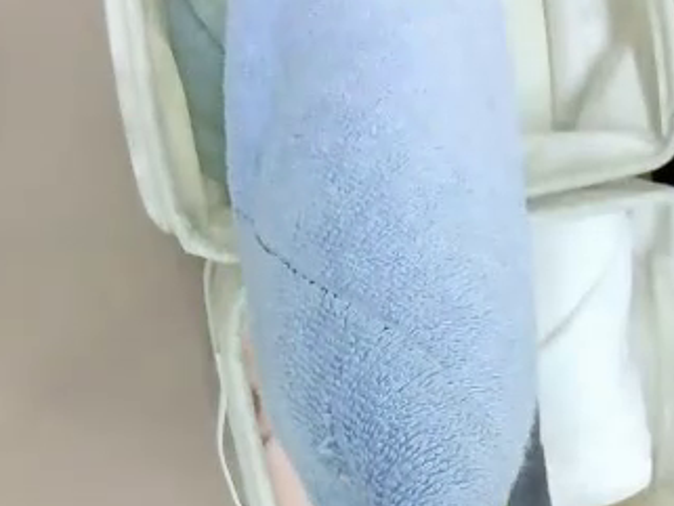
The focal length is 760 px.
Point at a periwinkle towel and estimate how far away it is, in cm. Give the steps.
Position in the image: (374, 145)
Opposite edges: (258, 348), (534, 325)
Apparent span = sqrt((534 - 258)**2 + (348 - 325)**2) = 277 px
Physical span ~ 5.6 cm
Depth = focal length * physical span / apparent span = 760 * 5.6 / 277 = 15.4 cm
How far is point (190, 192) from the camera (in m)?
0.318
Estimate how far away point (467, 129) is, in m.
0.157
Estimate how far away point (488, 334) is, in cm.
14.0
